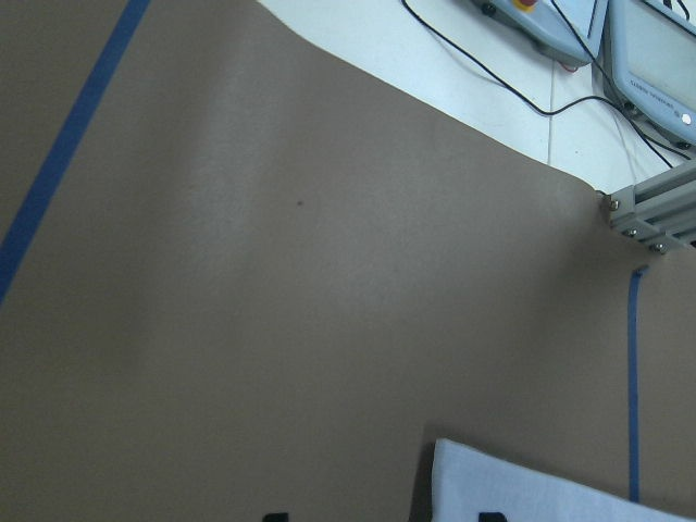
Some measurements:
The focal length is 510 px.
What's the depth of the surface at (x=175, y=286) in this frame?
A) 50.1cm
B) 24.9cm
B)

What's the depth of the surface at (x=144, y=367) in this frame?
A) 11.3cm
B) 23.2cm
B)

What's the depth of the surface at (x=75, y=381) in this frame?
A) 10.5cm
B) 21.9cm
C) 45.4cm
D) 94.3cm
B)

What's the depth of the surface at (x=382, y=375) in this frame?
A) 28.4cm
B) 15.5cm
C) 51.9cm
A)

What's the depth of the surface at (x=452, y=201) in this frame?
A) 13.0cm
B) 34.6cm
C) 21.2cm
B)

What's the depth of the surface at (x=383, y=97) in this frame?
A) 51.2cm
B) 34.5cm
B)

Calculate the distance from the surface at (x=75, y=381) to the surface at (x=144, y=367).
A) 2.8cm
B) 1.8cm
A)

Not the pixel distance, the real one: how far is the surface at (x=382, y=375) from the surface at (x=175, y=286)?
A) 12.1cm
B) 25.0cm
A)

